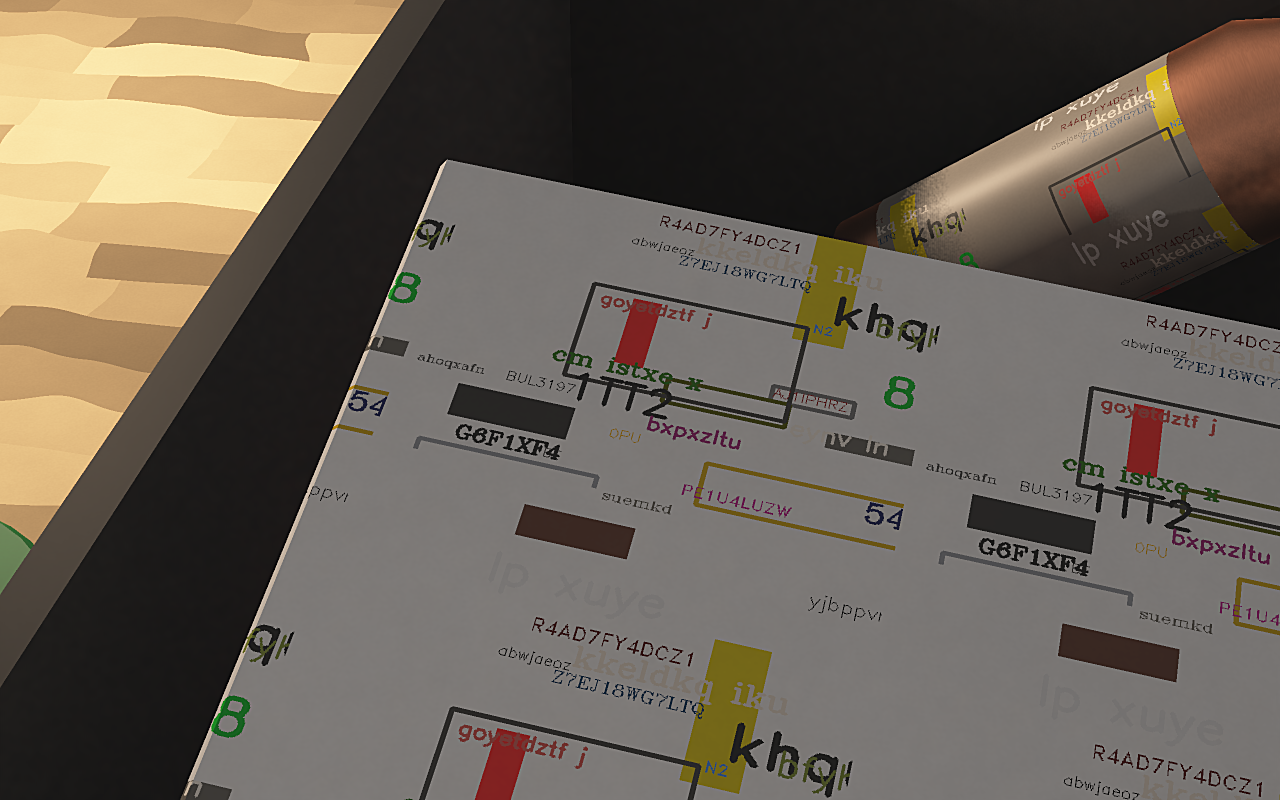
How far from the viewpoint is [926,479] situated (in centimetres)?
28.8

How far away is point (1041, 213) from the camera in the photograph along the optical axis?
591mm

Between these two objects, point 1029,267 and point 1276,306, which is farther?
point 1276,306

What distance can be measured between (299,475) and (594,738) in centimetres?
21.9

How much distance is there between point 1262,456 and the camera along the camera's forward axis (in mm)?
292

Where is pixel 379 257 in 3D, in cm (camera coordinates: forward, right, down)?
(50.6, -6.1, -3.3)

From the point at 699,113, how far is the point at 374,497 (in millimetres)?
413

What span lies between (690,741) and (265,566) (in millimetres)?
210

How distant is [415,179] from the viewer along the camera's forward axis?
0.527 m

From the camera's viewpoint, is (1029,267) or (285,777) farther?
(1029,267)

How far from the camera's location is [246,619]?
44.7 cm

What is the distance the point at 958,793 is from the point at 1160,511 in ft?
0.170

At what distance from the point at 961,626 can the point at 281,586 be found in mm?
86

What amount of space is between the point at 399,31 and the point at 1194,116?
21.0 cm

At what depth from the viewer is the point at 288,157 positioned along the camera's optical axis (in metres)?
0.806

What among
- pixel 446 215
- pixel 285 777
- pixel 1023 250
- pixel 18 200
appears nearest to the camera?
pixel 285 777

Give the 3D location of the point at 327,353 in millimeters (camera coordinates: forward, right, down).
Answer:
(477, -69, -10)

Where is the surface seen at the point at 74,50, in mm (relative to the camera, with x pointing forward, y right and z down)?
(874, -228, -141)

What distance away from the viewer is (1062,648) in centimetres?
27.3

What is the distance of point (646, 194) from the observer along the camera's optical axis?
2.298 ft

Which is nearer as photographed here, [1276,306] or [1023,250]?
[1023,250]

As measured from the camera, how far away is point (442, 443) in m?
0.288

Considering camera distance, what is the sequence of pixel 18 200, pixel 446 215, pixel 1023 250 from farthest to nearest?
pixel 18 200, pixel 1023 250, pixel 446 215
